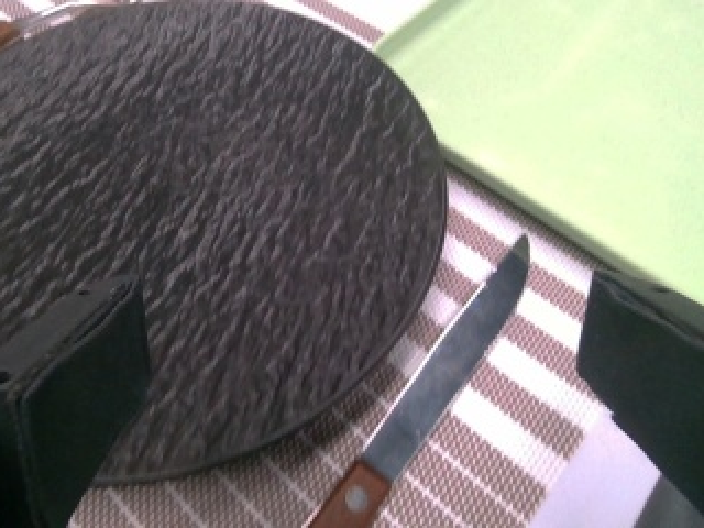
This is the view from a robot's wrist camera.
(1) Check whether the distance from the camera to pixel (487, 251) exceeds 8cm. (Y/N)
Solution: Y
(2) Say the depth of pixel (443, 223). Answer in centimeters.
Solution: That's 16.4cm.
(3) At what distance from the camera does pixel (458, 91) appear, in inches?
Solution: Maybe 8.8in.
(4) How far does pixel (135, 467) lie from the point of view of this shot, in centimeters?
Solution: Estimated at 12.1cm.
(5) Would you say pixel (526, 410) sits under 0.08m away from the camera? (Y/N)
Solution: N
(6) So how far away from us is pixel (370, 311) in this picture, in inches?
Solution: It's 6.0in away.
